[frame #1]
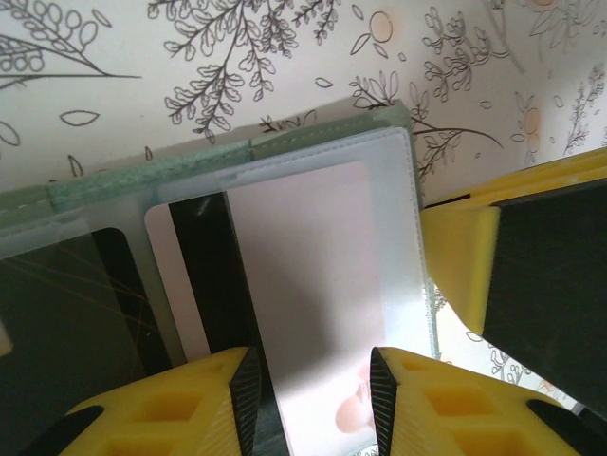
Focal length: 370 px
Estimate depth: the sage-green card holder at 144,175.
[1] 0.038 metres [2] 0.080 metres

[2] 0.080 metres

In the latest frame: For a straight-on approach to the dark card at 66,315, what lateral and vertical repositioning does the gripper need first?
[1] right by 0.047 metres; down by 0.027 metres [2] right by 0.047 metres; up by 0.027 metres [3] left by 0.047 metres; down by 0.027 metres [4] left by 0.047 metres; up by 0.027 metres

[4] left by 0.047 metres; up by 0.027 metres

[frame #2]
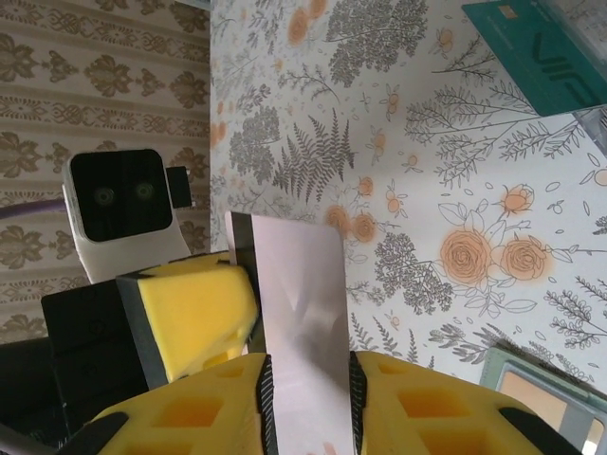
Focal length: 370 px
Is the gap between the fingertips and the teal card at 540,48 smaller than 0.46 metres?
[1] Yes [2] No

[1] Yes

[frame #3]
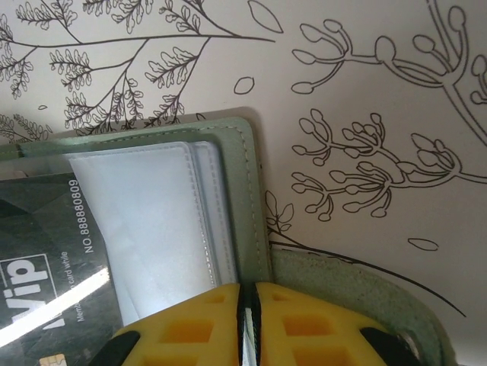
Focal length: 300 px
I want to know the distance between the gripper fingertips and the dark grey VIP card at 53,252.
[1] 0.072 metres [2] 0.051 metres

[1] 0.072 metres

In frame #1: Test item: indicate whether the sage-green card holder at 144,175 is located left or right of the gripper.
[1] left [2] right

[1] left

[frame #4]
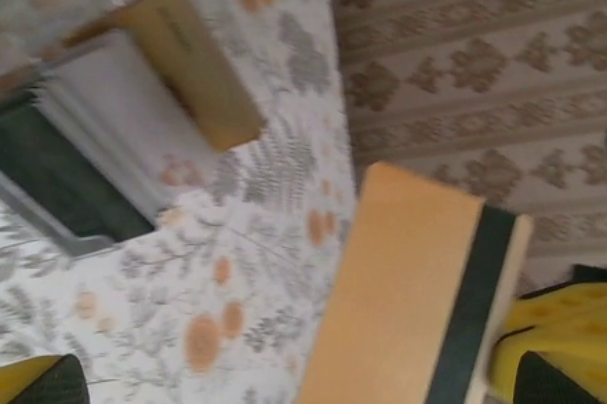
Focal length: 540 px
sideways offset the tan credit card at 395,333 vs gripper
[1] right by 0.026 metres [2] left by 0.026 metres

[1] right by 0.026 metres

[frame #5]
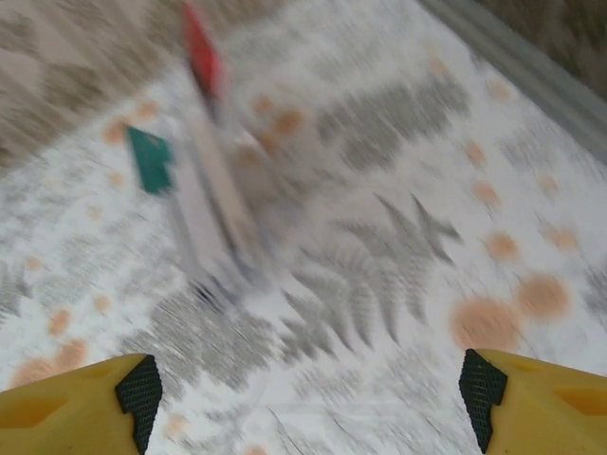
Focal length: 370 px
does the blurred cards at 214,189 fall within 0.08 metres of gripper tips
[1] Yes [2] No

[2] No

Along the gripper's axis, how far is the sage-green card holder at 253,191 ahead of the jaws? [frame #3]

0.007 metres.

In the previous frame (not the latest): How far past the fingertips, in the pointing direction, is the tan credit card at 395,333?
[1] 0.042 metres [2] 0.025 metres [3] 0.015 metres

[1] 0.042 metres

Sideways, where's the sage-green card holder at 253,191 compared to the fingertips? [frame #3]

Right by 0.001 metres.

